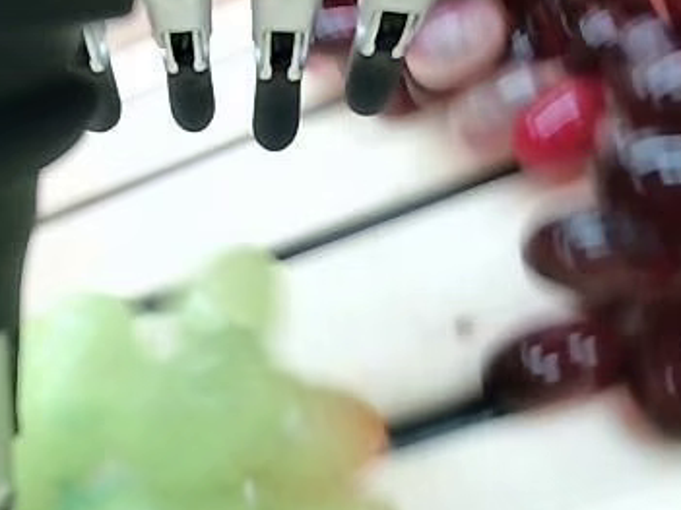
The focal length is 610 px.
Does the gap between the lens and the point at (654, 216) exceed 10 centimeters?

Yes.

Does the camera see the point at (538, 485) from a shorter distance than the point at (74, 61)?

No.

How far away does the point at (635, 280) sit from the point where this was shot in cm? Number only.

19.3

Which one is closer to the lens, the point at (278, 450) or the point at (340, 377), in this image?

point at (278, 450)

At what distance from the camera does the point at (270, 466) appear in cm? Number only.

13.0

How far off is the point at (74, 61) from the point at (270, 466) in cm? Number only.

9.8

